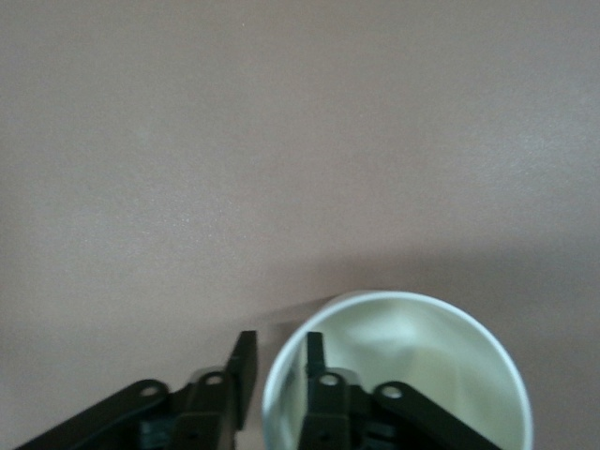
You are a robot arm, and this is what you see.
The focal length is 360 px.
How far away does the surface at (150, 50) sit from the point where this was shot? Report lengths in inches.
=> Looks like 7.9 in.
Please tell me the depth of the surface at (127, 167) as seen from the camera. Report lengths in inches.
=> Depth: 7.8 in.
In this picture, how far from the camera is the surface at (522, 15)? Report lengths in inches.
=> 7.6 in from the camera.
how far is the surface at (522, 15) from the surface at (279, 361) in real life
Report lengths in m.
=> Best guess: 0.216 m.
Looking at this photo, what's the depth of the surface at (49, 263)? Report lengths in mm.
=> I'd say 197 mm.
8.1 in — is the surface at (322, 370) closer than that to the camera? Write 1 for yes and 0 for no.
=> 1
